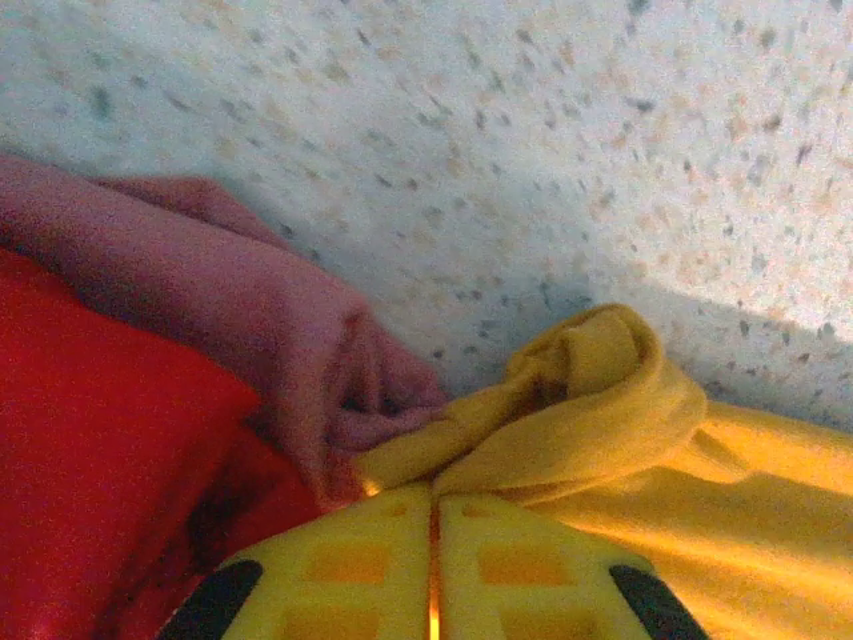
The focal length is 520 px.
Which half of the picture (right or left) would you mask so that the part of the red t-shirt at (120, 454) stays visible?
right
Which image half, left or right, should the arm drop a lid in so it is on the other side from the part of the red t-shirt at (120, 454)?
right
